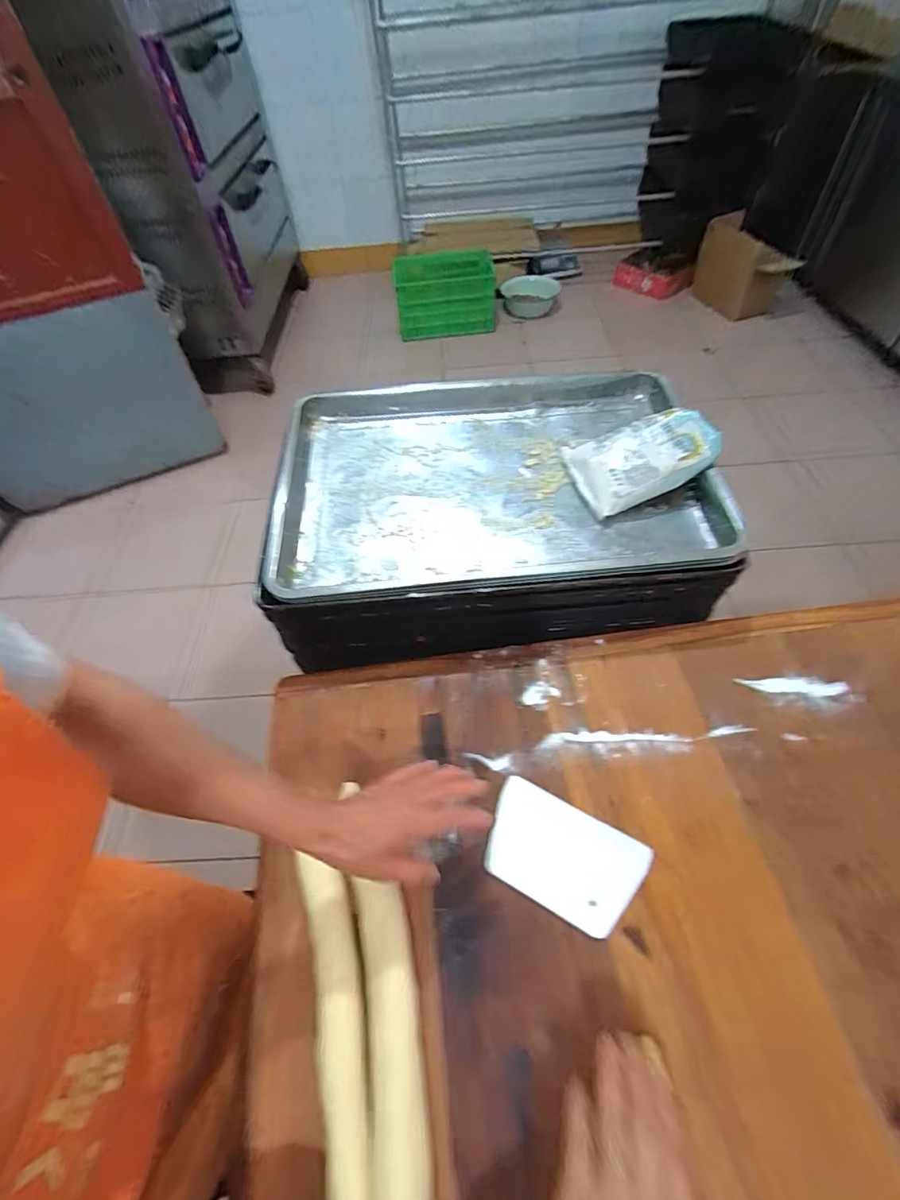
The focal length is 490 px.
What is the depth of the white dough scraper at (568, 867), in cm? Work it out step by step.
Edges: (493, 817), (636, 894)
True span ≈ 16.2 cm
Span in pixels = √((636 − 493)² + (894 − 817)²) = 162 px
Depth = focal length × true span ÷ span in pixels = 490 × 16.2 ÷ 162 = 49.0 cm
